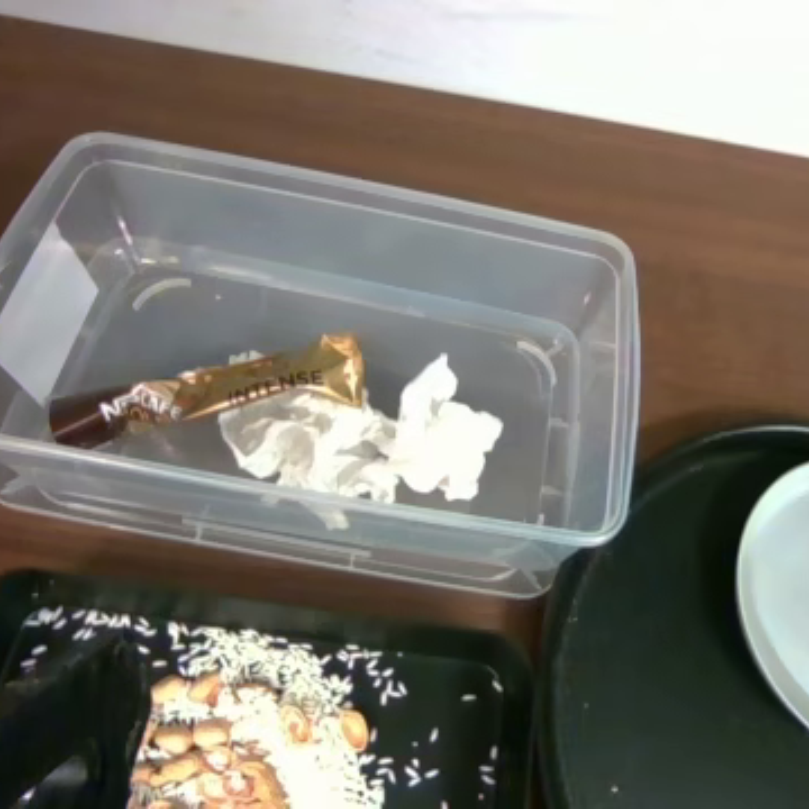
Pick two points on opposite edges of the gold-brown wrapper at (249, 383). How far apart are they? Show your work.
True size ≈ 16.4 cm
Opposite edges: (51, 414), (362, 367)
Size in the image = √((362 - 51)² + (414 - 367)²) = 315 px
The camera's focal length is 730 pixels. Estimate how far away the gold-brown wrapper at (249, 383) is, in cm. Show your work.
Distance = focal length × true size / size in the image = 730 × 16.4 / 315 = 38.0 cm
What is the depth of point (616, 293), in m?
0.408
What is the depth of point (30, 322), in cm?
37.3
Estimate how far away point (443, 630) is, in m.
0.392
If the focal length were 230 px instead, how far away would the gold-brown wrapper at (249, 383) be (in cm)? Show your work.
Distance = focal length × true size / size in the image = 230 × 16.4 / 315 = 12.0 cm
